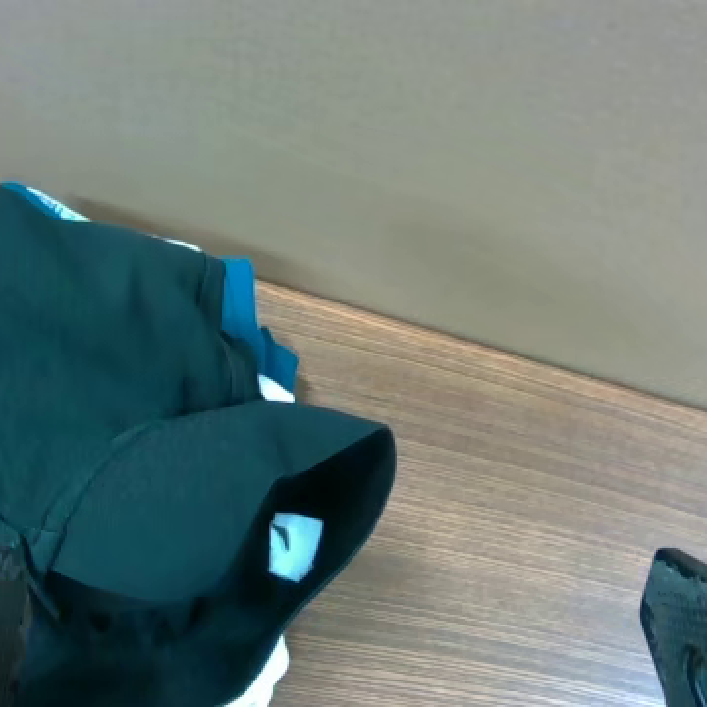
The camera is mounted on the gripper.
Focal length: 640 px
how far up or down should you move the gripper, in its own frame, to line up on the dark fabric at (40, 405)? 1.8 in down
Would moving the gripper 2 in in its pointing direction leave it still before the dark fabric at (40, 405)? yes
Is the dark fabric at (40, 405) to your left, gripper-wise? yes
